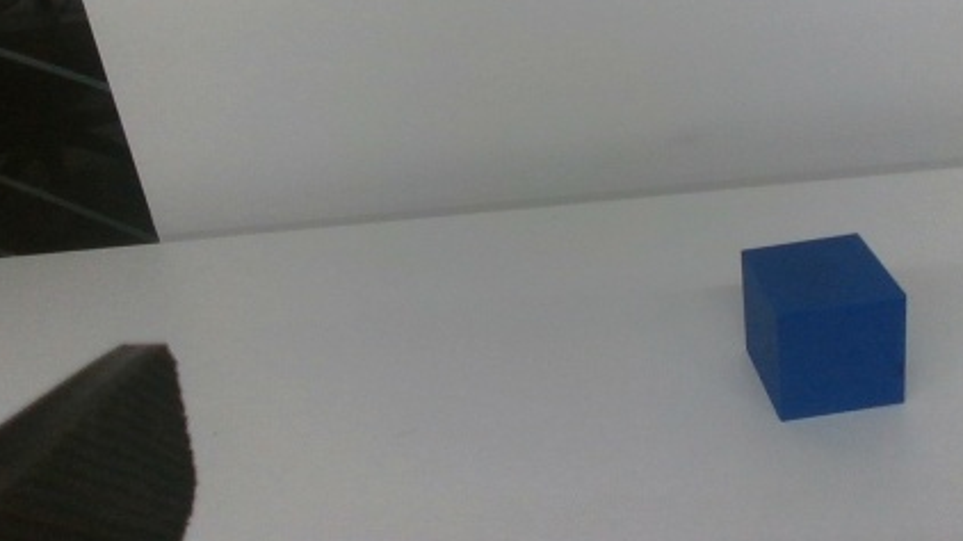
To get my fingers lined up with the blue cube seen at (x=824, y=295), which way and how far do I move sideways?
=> Close to 4.0 inches to the right.
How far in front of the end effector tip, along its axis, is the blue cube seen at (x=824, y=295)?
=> 9.6 inches forward.
